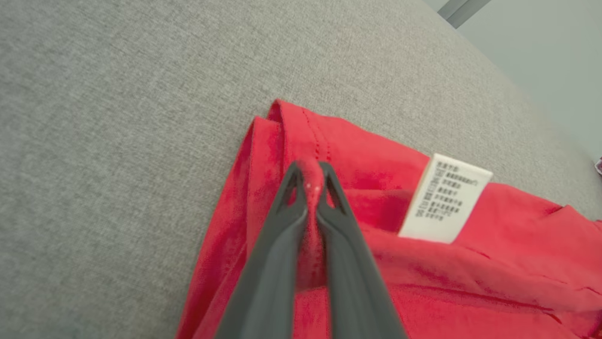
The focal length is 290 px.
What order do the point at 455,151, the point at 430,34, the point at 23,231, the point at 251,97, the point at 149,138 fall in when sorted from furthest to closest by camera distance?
the point at 430,34
the point at 455,151
the point at 251,97
the point at 149,138
the point at 23,231

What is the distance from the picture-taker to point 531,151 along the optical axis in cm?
26.1

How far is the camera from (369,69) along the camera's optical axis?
0.185 m

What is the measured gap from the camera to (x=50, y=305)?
0.267 feet

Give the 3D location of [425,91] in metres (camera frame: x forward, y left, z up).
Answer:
(0.207, -0.089, 0.055)

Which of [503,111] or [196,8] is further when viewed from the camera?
[503,111]

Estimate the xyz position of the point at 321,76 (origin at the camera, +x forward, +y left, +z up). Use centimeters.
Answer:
(16.0, -1.1, 5.1)

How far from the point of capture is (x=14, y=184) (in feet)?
0.275

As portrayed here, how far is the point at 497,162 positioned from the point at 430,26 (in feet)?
0.468

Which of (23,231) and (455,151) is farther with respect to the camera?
(455,151)

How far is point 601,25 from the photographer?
522 millimetres

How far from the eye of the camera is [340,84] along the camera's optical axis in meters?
0.165

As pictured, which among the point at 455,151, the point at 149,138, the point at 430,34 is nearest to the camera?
the point at 149,138

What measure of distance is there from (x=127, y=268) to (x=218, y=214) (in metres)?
0.033

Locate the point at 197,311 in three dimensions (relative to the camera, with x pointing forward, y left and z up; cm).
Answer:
(9.8, 3.4, -4.7)

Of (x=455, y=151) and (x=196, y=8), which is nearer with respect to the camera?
(x=196, y=8)

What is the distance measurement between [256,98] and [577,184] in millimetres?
352

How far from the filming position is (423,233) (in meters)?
0.130

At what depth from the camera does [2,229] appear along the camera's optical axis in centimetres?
8.0

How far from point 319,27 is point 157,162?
0.128 metres

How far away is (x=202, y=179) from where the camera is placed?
0.111 m

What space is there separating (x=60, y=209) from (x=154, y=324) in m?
0.045
